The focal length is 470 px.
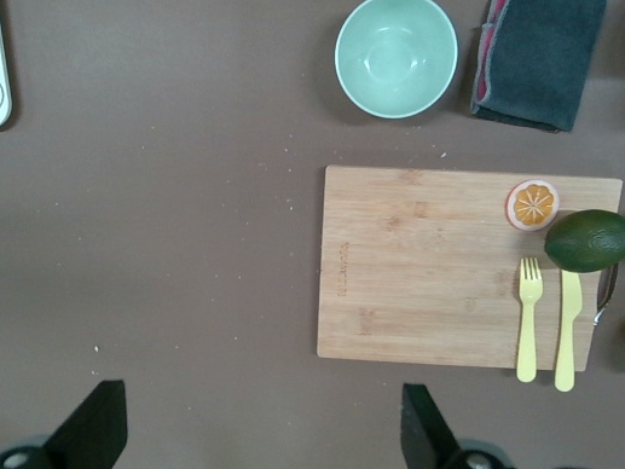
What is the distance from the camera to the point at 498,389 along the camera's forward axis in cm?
60.1

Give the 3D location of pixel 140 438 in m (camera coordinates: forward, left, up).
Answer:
(0.644, 0.238, -0.282)

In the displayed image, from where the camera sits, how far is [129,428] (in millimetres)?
640

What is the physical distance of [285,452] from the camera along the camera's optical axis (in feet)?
2.098

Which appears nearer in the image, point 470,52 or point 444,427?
point 444,427

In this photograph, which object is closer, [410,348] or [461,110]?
[461,110]

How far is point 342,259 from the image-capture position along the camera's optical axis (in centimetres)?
55.2

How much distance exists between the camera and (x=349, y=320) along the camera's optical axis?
0.571 m

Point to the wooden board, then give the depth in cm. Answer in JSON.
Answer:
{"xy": [430, 265], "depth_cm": 54.9}

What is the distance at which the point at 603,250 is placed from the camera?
18.81 inches

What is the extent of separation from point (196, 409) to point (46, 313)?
234 millimetres

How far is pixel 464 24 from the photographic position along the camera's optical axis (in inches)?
19.50

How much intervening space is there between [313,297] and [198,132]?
241 mm

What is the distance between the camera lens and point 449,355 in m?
0.578

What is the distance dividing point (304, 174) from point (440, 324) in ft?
0.796

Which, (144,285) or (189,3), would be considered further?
(144,285)

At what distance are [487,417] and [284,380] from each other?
26.7cm

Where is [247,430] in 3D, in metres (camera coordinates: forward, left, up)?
(0.633, 0.088, -0.265)
